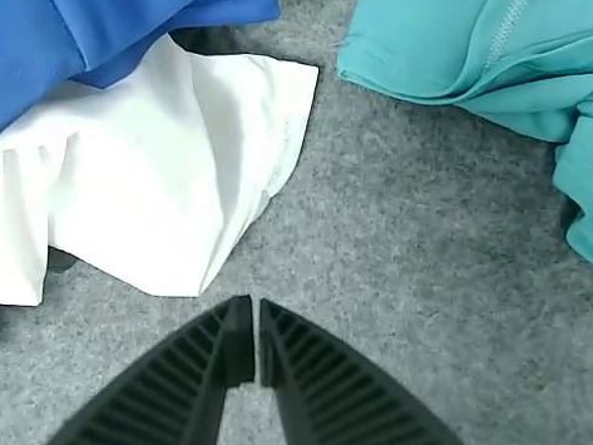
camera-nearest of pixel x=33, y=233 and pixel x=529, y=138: pixel x=33, y=233
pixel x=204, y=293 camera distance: 27.8 cm
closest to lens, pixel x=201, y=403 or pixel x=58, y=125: pixel x=201, y=403
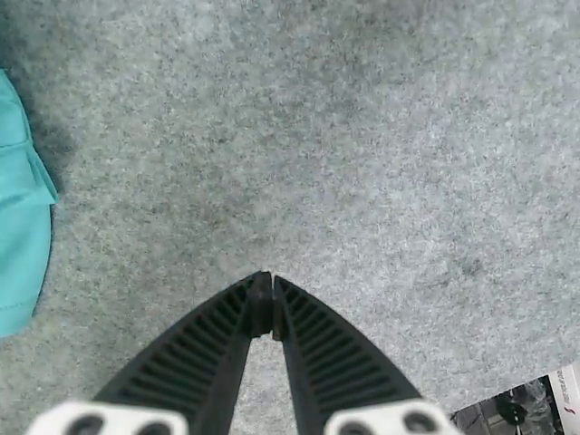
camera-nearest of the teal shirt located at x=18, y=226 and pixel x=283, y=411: the teal shirt located at x=18, y=226
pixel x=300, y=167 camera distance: 23.7 cm
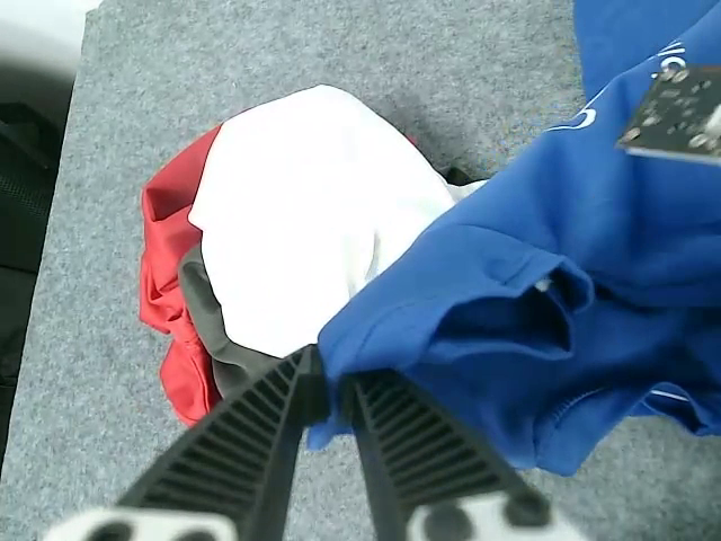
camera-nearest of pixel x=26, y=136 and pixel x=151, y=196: pixel x=151, y=196
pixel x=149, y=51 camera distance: 48.7 cm
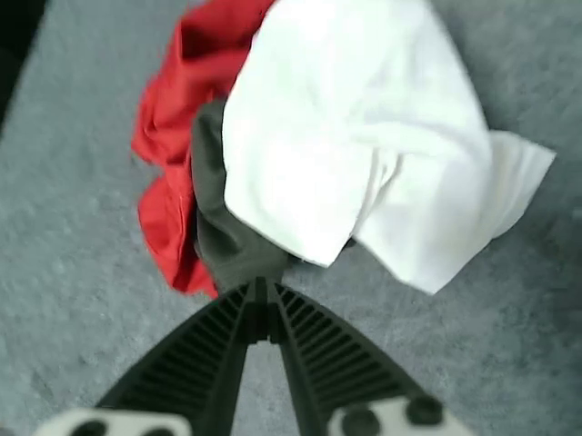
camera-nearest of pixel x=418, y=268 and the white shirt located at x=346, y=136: the white shirt located at x=346, y=136
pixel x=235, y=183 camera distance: 23.9 cm
